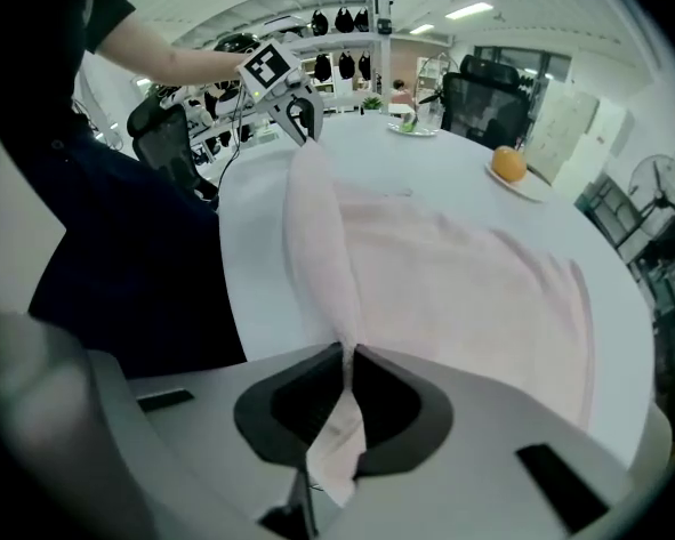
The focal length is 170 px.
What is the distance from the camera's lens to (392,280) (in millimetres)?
169

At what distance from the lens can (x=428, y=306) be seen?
0.488ft

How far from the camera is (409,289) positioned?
161 millimetres

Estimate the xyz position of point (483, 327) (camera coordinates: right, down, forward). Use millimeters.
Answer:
(137, 55, 127)

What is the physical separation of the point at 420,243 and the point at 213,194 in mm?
1211

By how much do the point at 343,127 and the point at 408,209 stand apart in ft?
1.50

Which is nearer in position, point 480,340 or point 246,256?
point 480,340

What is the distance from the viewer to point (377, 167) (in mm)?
291

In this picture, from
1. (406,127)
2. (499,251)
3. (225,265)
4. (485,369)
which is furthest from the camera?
(406,127)

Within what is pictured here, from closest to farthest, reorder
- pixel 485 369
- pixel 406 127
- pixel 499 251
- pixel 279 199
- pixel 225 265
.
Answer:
pixel 485 369 → pixel 499 251 → pixel 225 265 → pixel 279 199 → pixel 406 127

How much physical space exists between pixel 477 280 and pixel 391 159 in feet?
0.94

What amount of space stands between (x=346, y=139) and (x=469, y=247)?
40.8 cm

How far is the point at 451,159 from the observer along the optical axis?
11.49 inches

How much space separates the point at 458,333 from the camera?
130 millimetres

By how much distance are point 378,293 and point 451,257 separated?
0.312 ft

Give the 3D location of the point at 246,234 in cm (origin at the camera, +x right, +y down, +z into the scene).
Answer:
(-13.6, -5.2, 23.9)

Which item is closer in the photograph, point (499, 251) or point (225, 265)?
point (499, 251)

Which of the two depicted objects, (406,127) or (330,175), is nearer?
(330,175)

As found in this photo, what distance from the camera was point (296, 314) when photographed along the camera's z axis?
165 mm

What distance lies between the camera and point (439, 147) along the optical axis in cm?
32.6

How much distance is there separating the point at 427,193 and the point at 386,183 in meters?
0.07

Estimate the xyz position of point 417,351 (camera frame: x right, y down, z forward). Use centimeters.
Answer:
(6.7, 7.0, 13.1)

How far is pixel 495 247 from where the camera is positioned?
16.7 centimetres
